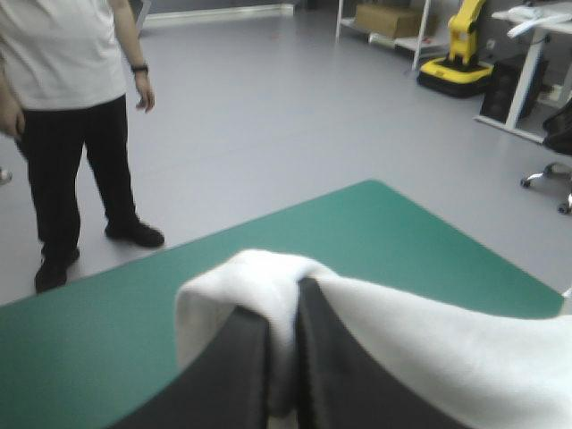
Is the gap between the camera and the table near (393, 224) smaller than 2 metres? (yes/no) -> Yes.
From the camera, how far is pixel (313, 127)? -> 3.14 metres.
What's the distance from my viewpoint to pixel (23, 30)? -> 1.34 metres.
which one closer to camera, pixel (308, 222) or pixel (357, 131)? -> Pixel (308, 222).
